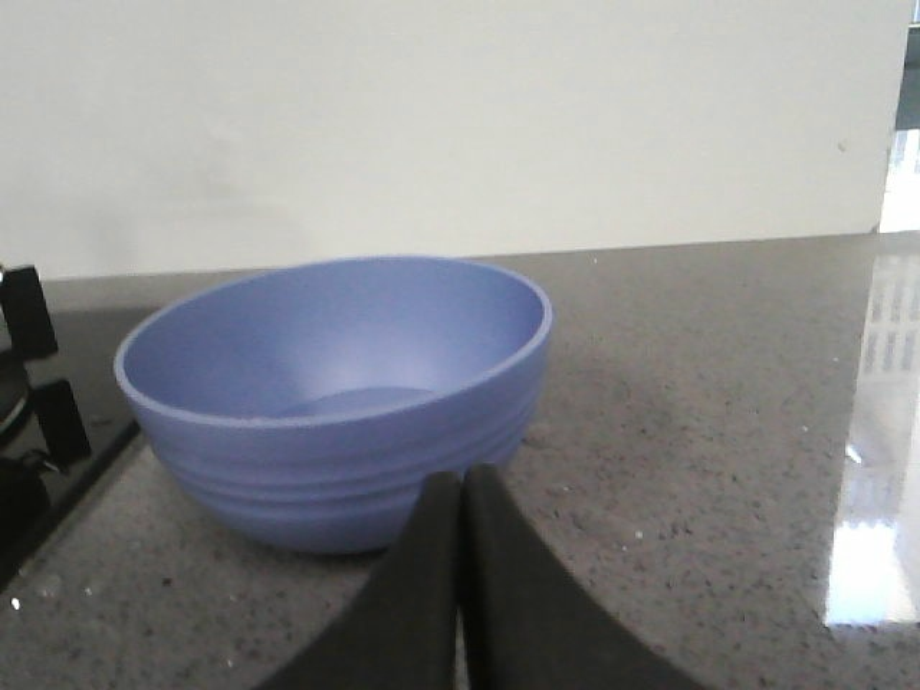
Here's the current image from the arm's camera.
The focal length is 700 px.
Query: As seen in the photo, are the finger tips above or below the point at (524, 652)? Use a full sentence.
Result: In the photo, the finger tips are above the point at (524, 652).
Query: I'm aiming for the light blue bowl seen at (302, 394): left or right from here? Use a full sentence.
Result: Aligning the TCP with the light blue bowl seen at (302, 394) requires a shift to the left.
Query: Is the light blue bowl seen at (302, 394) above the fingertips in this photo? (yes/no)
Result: Yes.
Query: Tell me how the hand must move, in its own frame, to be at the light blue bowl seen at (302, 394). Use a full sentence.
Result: Move the gripper 7.1 centimetres to the left, 6.8 centimetres down and 18.9 centimetres forward.
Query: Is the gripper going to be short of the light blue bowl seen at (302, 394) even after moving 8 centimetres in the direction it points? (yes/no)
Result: Yes.
